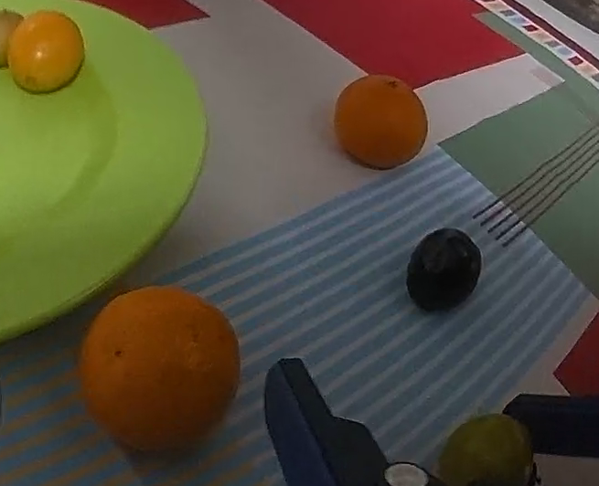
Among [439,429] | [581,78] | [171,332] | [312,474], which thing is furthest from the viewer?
[581,78]

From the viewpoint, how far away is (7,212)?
169 mm

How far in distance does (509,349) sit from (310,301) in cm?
7.8

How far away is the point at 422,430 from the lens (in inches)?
6.44

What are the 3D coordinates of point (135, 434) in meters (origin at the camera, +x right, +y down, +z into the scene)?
(-0.036, 0.044, 0.120)

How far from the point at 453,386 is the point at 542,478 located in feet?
0.150

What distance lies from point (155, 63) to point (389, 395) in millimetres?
160

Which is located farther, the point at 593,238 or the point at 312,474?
the point at 593,238

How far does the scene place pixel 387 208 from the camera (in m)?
0.225

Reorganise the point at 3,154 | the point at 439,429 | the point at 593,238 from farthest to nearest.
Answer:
the point at 593,238
the point at 3,154
the point at 439,429

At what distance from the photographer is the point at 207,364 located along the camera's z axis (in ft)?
0.412

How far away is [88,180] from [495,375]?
0.157 metres

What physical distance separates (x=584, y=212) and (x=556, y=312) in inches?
3.21

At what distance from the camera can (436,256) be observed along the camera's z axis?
7.31 inches

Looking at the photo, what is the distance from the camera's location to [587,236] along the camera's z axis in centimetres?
25.5

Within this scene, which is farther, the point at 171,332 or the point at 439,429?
the point at 439,429

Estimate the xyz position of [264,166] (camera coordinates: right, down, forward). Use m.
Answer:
(-0.014, -0.030, 0.224)

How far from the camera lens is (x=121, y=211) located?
170mm

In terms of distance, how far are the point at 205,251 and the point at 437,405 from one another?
9.2cm

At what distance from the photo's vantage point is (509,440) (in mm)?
140

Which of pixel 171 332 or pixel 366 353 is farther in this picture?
pixel 366 353

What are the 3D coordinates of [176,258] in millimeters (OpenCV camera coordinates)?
(-40, 5, 182)

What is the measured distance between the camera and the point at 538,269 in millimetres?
227
